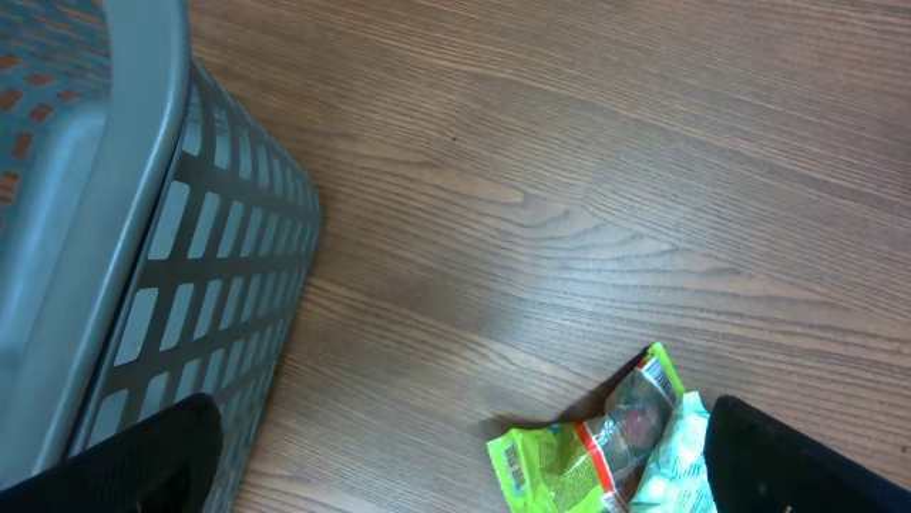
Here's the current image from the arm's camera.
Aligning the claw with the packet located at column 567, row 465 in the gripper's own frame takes 0.079 m to the right and 0.209 m down.
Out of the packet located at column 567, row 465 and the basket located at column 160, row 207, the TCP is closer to the basket.
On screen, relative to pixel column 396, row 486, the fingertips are higher.
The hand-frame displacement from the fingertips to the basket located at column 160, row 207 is 0.071 m to the left, 0.035 m up and 0.034 m forward.
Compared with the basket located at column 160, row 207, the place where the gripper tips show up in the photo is lower.
